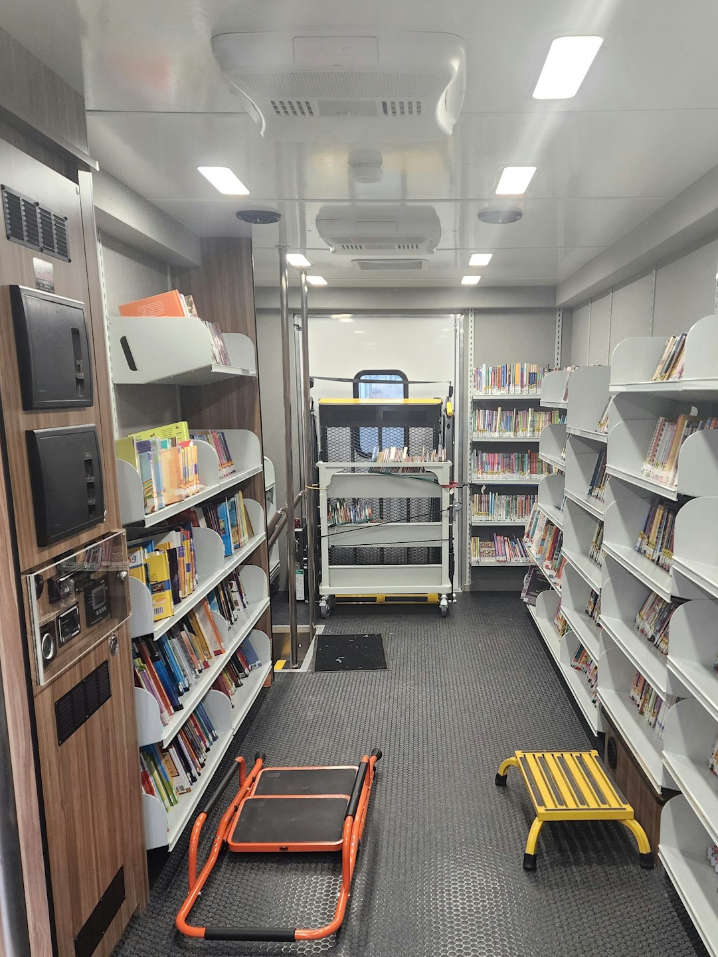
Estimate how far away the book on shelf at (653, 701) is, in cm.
328.9
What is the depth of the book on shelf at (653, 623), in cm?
329.9
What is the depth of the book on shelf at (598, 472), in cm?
429.7
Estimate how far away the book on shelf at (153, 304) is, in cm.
332.4
